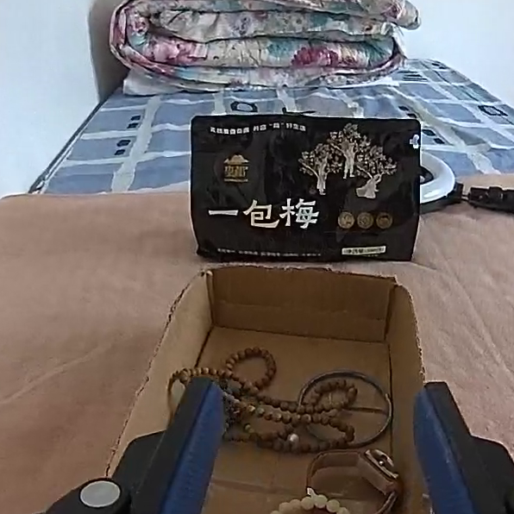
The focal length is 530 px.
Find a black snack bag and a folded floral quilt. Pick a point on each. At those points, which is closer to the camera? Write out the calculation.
Black snack bag: pixel (307, 190), depth ≈ 54.0 cm
Folded floral quilt: pixel (263, 23), depth ≈ 116.8 cm
Compare the depths: 54.0 < 116.8
Closer: black snack bag
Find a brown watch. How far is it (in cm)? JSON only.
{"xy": [355, 481], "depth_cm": 32.7}
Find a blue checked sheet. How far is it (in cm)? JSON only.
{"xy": [137, 138], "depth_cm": 93.6}
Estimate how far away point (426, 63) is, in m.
1.646
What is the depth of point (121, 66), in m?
1.376
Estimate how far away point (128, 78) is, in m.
1.170
